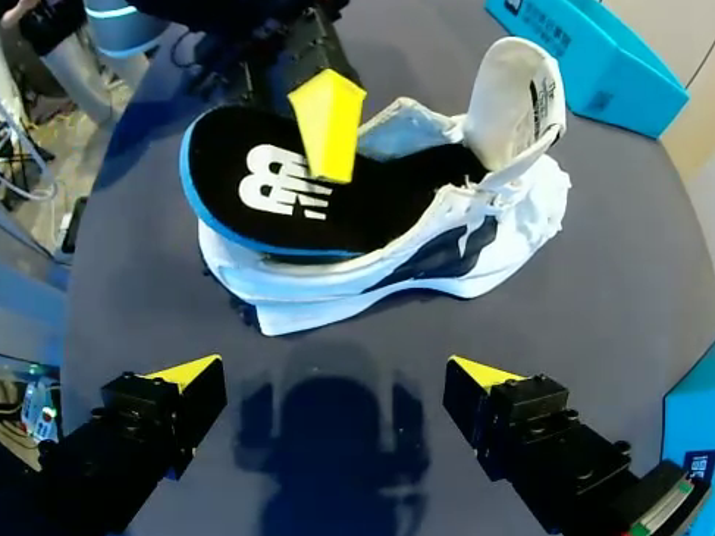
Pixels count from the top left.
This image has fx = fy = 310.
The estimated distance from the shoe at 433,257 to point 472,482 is 17.8 centimetres.
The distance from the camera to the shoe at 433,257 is 16.9 centimetres.
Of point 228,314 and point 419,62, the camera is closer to point 228,314.
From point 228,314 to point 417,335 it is 14.3 centimetres.
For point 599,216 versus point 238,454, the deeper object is point 599,216.
